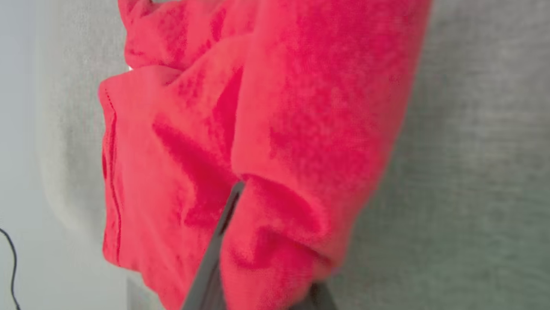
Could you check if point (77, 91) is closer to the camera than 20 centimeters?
nope
